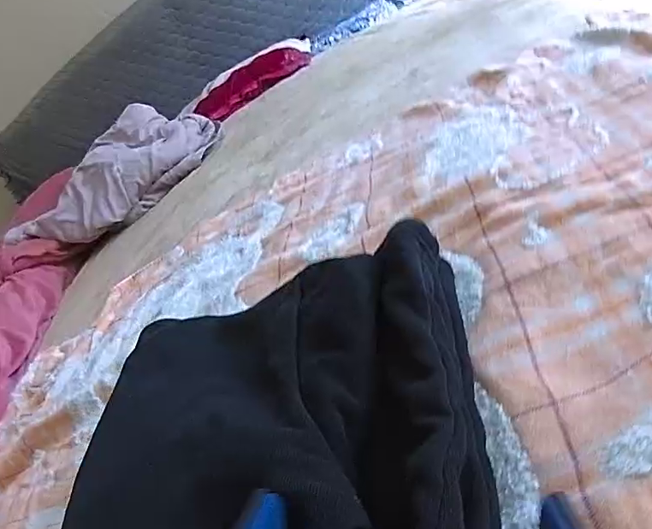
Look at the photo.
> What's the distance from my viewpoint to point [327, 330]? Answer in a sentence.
In camera coordinates, point [327, 330] has a depth of 21.6 centimeters.
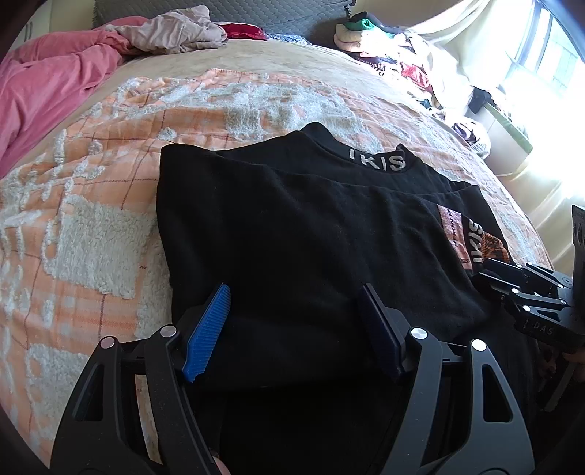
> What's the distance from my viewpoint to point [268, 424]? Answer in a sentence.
In camera coordinates, point [268, 424] has a depth of 7.6 centimeters.
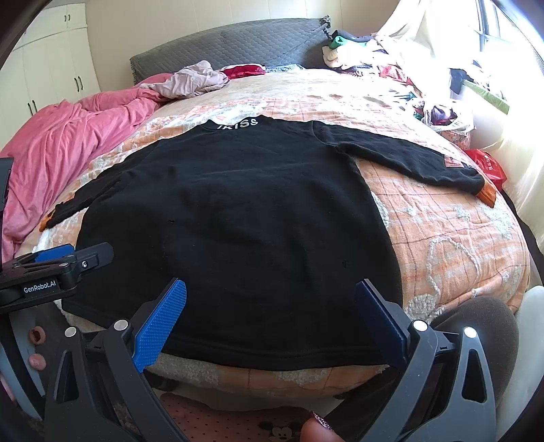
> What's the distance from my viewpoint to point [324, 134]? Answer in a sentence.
In camera coordinates, point [324, 134] has a depth of 35.5 centimeters.
